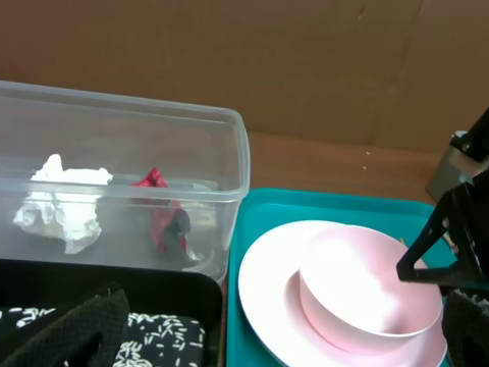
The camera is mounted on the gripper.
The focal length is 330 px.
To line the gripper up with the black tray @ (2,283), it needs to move 20.5 cm to the left.
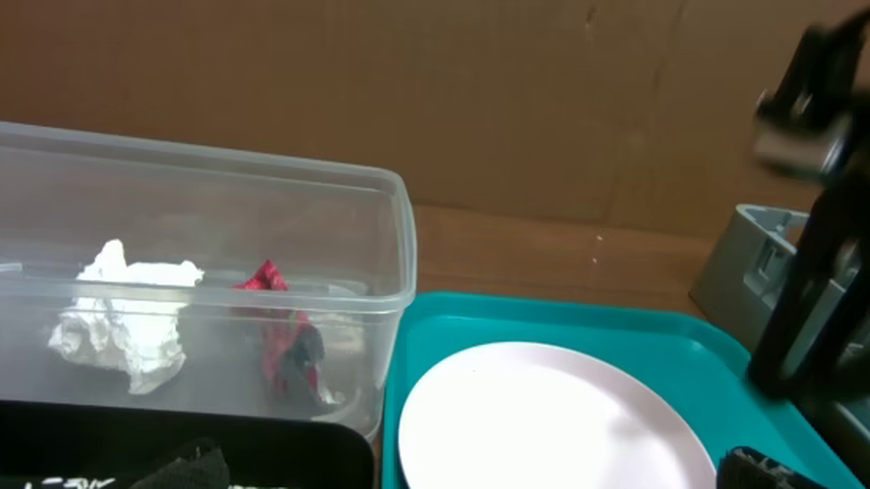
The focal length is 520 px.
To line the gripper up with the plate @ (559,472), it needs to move 4.9 cm to the right.
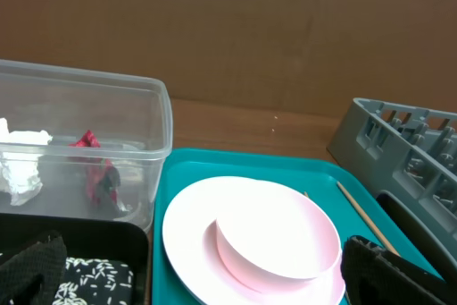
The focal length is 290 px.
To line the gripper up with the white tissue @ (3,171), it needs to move 16.6 cm to the left.
